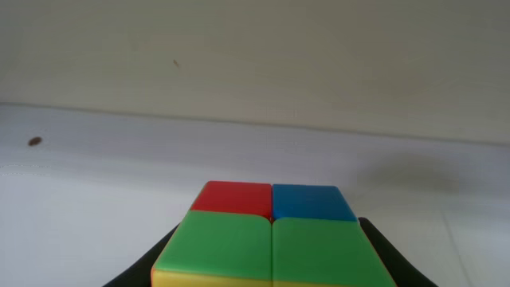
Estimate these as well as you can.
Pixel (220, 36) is 5.8cm above the table.
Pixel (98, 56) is 4.2cm above the table.
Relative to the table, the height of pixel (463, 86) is 3.7cm.
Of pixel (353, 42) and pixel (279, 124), pixel (279, 124) is lower.
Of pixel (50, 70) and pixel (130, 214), pixel (130, 214) is lower.
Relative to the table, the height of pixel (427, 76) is 4.2cm.
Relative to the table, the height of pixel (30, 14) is 6.5cm.
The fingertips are 2.7cm off the table.
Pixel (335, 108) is 1.6cm above the table.
